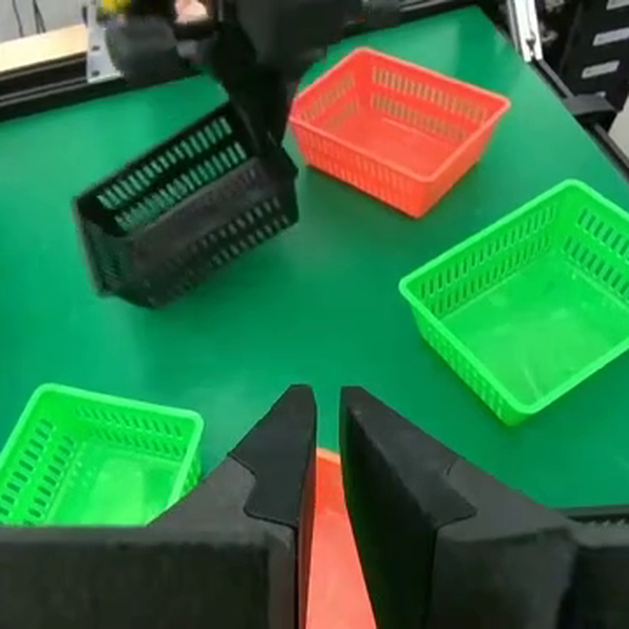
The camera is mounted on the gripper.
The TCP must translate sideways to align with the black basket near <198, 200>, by 7 cm to the left.
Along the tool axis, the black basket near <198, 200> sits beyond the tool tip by 34 cm.
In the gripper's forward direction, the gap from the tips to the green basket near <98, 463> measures 23 cm.
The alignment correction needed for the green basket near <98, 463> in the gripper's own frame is 13 cm to the left and 17 cm down.
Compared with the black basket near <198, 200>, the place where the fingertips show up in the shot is lower.
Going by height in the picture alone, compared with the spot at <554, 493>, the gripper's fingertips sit higher.
